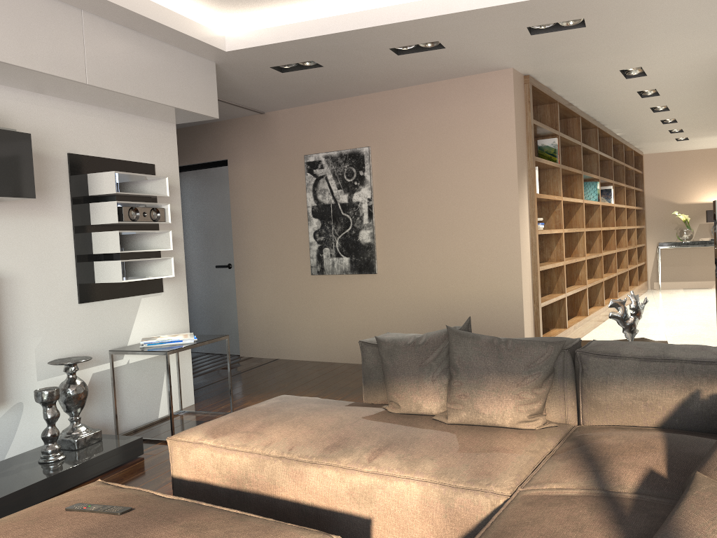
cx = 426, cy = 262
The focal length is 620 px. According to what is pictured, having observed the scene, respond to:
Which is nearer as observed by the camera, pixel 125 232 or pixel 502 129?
pixel 125 232

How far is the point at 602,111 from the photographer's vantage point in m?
7.00

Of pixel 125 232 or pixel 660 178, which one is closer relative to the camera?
pixel 125 232

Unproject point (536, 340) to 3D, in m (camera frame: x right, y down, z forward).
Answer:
(0.45, 0.32, 2.51)

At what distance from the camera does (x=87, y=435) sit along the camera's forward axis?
340 centimetres

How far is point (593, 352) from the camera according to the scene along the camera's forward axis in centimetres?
248

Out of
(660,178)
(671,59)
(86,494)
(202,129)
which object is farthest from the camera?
(660,178)

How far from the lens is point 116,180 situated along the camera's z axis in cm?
414

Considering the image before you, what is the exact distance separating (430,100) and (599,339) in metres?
3.08

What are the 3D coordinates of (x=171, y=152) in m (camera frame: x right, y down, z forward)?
(-1.87, -0.81, 4.51)

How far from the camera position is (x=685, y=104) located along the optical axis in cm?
687

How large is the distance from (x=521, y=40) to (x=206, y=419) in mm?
3399

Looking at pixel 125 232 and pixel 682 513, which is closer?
pixel 682 513

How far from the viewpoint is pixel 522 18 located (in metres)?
3.84

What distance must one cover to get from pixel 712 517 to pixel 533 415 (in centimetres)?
125

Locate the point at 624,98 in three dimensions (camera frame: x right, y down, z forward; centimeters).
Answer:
(206, -170, 637)

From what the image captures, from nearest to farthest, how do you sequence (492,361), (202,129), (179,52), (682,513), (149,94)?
(682,513) < (492,361) < (149,94) < (179,52) < (202,129)

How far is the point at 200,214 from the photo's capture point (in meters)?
6.78

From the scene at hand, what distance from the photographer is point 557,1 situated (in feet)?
11.7

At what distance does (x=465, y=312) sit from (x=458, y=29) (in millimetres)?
2340

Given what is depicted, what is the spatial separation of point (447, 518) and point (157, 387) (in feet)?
9.99

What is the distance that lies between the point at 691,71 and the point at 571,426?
13.5 feet

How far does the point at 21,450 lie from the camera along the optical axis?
334 cm
